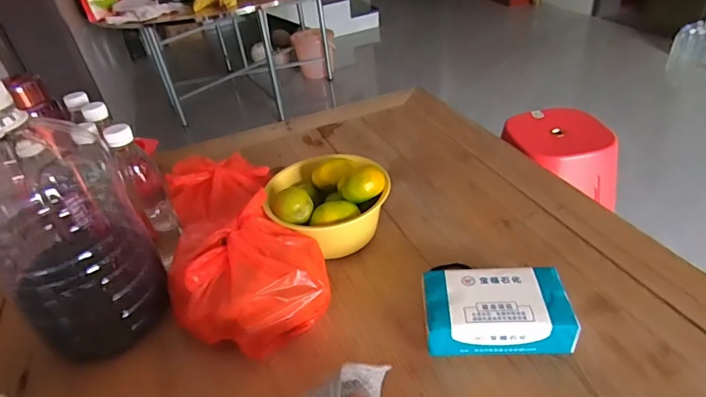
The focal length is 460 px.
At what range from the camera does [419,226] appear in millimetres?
718

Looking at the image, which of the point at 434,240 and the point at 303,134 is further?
the point at 303,134

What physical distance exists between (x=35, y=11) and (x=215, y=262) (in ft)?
6.504

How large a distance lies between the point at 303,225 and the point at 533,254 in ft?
1.041

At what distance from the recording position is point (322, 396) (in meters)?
0.388

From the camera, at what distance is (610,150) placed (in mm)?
1252

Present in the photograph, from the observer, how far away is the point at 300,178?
2.407 feet

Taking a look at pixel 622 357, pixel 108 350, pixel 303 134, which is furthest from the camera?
pixel 303 134

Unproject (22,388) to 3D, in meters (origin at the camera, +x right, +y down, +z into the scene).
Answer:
(-0.403, 0.232, 0.558)

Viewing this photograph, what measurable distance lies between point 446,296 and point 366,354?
0.388ft

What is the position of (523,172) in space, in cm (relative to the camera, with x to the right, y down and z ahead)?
(29.4, -4.4, 79.0)

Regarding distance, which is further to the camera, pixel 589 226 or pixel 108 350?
pixel 589 226

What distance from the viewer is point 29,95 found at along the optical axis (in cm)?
63.0

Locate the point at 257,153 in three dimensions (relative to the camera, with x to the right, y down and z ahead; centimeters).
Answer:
(-20.4, -9.5, 97.0)

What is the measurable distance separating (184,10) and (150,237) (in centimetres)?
207.7

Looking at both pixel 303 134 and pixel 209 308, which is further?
pixel 303 134

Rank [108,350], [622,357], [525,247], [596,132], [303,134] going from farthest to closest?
[596,132]
[303,134]
[525,247]
[108,350]
[622,357]

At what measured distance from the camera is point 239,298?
520 mm

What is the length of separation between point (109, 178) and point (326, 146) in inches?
18.20

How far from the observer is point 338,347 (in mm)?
550

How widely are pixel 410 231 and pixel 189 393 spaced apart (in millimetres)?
375

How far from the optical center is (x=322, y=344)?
0.556 metres

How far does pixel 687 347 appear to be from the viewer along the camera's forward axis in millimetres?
496
